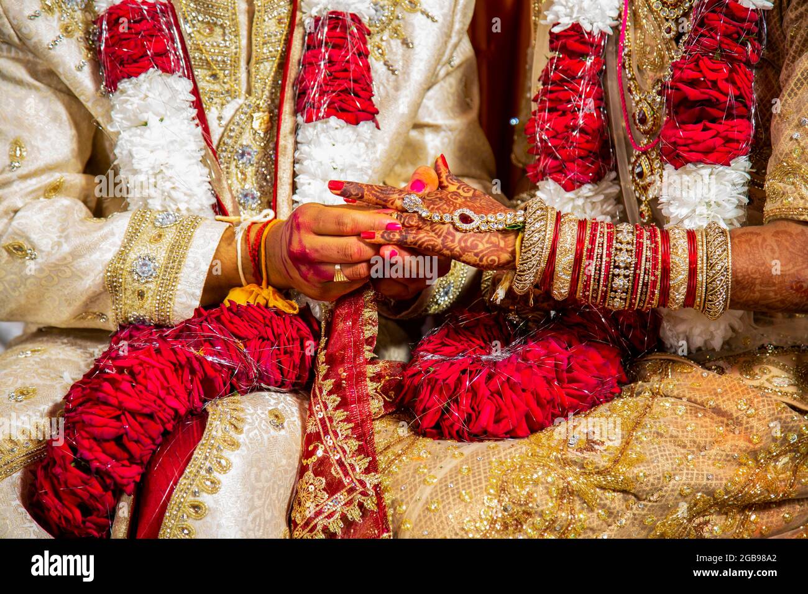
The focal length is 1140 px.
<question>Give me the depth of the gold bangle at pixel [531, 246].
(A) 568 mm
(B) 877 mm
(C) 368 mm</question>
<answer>(B) 877 mm</answer>
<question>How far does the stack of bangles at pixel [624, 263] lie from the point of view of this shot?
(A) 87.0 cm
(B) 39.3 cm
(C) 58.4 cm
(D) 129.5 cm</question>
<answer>(A) 87.0 cm</answer>
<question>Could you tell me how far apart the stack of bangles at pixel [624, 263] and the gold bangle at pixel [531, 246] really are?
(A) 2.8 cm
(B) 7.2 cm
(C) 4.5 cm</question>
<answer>(B) 7.2 cm</answer>
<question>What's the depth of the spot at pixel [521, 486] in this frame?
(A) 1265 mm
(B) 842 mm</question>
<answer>(B) 842 mm</answer>
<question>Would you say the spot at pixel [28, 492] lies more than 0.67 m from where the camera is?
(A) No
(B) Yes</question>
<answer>(B) Yes</answer>
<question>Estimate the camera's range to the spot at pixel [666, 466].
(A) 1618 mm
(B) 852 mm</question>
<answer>(B) 852 mm</answer>
